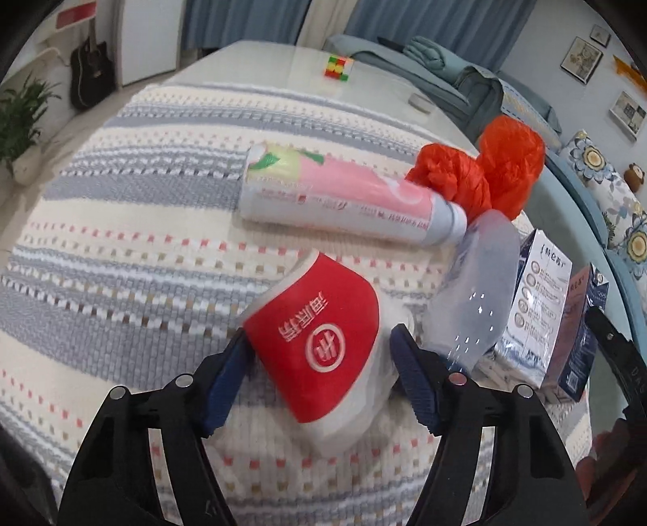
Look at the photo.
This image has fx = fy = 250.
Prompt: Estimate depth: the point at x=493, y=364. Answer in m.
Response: It's roughly 0.131 m from the lens.

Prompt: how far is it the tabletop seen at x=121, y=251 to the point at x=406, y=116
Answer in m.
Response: Straight line: 0.515 m.

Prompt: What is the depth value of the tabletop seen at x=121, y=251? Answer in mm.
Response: Roughly 124 mm from the viewpoint.

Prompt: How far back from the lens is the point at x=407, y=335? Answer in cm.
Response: Somewhere near 10.4 cm.

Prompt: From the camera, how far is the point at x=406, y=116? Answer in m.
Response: Close to 0.419 m.

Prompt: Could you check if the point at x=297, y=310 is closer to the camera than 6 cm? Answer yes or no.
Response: No.

